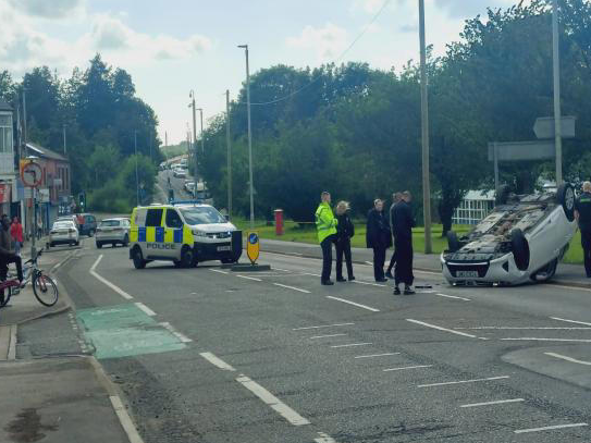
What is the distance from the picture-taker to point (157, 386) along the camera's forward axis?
34.7 feet

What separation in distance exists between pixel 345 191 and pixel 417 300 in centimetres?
5341

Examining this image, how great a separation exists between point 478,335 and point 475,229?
8.74 meters

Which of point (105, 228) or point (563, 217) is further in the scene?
point (105, 228)

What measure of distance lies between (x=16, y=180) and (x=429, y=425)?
2601 inches

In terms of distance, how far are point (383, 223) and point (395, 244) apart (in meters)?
3.46

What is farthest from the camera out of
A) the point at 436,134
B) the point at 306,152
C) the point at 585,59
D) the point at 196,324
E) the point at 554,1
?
the point at 306,152

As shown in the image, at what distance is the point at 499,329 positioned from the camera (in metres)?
13.8

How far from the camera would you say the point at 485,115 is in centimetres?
3396

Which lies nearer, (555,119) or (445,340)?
(445,340)

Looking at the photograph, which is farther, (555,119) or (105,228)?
(105,228)

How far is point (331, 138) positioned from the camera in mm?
72168

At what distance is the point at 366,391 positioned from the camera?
9.71 m

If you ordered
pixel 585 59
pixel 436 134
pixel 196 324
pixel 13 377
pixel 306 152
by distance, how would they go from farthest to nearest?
pixel 306 152
pixel 436 134
pixel 585 59
pixel 196 324
pixel 13 377

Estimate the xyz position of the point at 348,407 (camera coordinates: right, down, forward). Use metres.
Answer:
(0.45, 1.58, 8.97)

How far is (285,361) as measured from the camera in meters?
11.8

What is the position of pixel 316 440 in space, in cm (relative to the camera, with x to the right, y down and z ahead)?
(15, 161, 779)

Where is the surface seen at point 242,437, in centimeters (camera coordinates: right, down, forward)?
(-40, 163, 802)

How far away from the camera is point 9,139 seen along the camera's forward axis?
231ft

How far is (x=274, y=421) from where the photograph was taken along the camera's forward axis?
8517 millimetres

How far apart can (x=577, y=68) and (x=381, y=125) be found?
23.5 metres

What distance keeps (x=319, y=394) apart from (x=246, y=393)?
2.34 feet

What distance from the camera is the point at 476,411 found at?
8.54 meters
